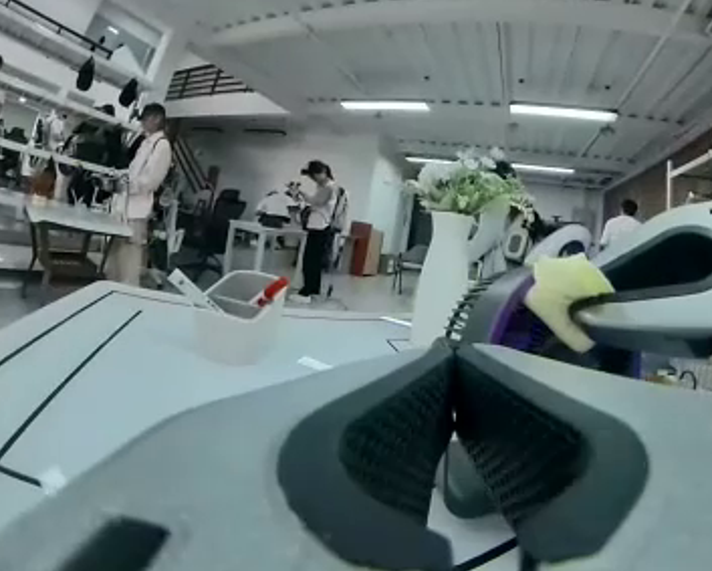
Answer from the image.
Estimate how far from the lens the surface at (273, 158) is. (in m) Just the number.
5.288

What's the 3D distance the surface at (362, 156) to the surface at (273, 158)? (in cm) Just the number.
169.0

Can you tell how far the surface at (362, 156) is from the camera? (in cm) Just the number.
476.5

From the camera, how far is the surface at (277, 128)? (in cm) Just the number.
515.2

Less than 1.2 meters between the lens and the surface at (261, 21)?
no

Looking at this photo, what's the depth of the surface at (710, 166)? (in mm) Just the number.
1252

